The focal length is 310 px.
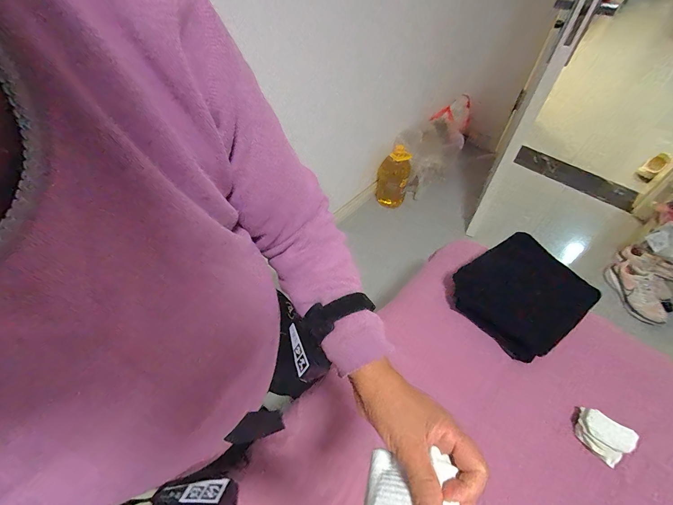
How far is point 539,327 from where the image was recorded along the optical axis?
0.72m

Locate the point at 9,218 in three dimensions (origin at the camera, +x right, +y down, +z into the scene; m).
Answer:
(-0.129, -0.013, 0.124)

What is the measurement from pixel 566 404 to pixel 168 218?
34.35 inches

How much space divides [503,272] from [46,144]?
0.89m

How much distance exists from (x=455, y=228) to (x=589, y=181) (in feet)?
2.70

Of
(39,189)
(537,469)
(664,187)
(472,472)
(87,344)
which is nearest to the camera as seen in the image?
(39,189)

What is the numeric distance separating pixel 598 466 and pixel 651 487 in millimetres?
86

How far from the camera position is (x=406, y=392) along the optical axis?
0.941 ft

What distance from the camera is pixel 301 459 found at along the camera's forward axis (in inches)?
24.63

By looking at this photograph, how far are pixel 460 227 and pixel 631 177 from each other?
4.284 feet

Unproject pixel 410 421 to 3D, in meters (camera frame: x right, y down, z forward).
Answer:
(0.064, 0.146, 0.269)

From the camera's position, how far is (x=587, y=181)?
1788mm

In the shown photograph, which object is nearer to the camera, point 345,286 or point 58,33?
point 58,33

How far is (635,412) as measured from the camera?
67.2cm

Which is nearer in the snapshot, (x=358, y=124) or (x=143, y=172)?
(x=143, y=172)

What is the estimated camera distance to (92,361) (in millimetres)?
162

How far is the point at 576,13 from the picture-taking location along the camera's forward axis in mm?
870

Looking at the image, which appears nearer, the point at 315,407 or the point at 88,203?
the point at 88,203

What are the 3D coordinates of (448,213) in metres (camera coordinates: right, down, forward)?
(0.616, -0.214, 1.717)

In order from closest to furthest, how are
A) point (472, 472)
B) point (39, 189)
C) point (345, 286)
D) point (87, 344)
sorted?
point (39, 189), point (87, 344), point (472, 472), point (345, 286)

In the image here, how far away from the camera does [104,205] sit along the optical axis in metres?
0.15

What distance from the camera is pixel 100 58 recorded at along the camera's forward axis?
0.14 metres

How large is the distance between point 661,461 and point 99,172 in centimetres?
99.7
